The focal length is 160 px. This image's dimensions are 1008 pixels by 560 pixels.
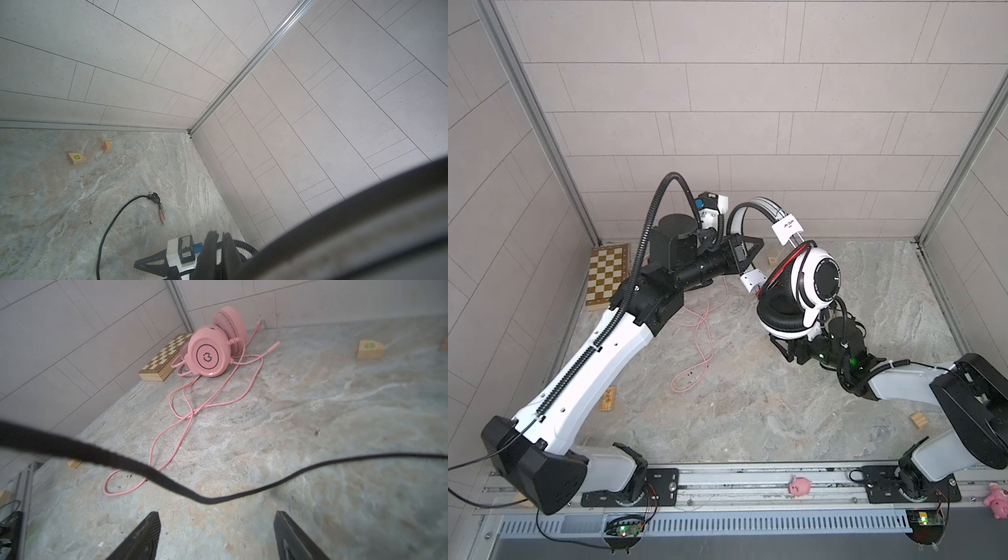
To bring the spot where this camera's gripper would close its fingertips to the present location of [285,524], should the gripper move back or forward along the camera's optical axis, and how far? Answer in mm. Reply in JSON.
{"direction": "back", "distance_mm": 17}

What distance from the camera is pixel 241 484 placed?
0.210m

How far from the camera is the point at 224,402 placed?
0.319 metres

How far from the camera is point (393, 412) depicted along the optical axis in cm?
19.2

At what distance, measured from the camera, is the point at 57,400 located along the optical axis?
50.3 centimetres

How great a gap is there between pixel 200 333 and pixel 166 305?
0.432m

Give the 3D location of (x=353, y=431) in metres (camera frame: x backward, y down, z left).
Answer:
(-0.195, 0.001, -0.172)

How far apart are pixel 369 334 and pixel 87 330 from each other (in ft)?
2.397

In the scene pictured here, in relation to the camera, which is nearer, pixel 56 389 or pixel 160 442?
pixel 160 442

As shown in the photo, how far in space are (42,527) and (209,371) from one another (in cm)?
45.9

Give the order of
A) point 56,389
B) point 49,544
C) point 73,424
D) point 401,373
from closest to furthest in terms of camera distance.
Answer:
point 401,373
point 49,544
point 56,389
point 73,424

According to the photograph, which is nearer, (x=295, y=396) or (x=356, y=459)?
(x=356, y=459)

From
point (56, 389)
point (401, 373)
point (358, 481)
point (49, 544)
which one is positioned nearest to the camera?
point (358, 481)

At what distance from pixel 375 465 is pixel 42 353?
76.6cm

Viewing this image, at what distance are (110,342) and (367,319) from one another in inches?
28.43

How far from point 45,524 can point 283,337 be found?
0.644 metres

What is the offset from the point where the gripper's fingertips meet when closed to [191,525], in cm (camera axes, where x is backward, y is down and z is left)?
(-10.9, 6.4, 3.0)

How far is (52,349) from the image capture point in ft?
1.517

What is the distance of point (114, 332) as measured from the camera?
0.546 m

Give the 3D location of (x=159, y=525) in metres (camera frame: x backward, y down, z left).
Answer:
(-0.092, 0.052, 0.032)

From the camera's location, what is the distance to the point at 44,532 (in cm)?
30.2

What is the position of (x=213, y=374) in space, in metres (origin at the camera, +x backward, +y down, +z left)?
(-0.383, -0.127, 0.006)

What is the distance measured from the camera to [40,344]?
0.447 metres

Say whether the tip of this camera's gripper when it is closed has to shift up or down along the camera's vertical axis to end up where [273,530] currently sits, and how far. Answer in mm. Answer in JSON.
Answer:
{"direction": "down", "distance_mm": 49}

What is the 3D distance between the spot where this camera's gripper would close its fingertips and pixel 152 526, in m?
0.034

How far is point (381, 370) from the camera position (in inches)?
9.11

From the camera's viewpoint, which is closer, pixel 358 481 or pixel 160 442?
pixel 358 481
